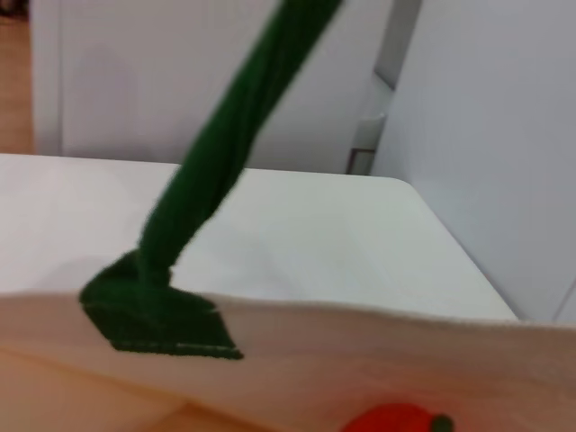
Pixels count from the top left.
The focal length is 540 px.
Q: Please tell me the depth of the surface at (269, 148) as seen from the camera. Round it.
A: Approx. 74 centimetres.
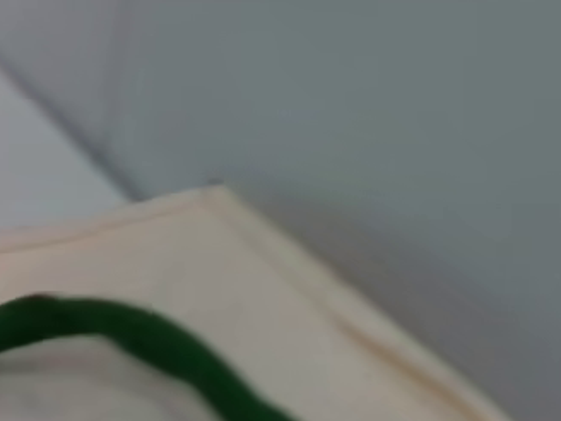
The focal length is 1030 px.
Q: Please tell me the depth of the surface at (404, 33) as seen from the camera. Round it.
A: Approx. 35 centimetres.
